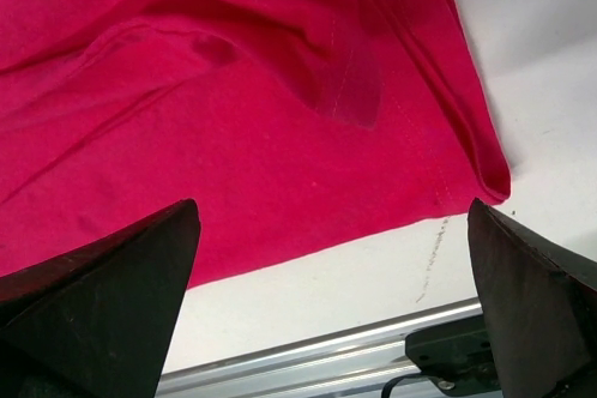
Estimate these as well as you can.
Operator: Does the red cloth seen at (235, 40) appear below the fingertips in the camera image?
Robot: no
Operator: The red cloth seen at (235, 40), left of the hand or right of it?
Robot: left
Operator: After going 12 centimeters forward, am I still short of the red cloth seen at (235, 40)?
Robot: no
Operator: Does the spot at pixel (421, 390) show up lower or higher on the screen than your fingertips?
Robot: lower
